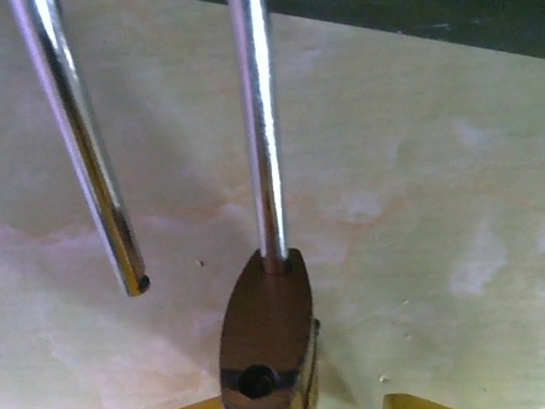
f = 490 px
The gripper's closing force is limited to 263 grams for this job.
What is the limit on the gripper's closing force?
263 grams
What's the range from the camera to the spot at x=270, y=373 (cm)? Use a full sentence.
The camera sees the spot at x=270, y=373 at a depth of 7.2 centimetres.
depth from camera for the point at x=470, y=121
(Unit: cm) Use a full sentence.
The z-distance from the camera to the point at x=470, y=121 is 8.8 centimetres.
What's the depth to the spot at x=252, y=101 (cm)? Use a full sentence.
Measured from the camera, the spot at x=252, y=101 is 7.0 centimetres away.
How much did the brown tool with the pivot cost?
I can't tell from the photo.
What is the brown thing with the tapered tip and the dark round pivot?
It looks like the head of a pair of pliers or cutters.
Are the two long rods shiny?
Yes, they're shiny.
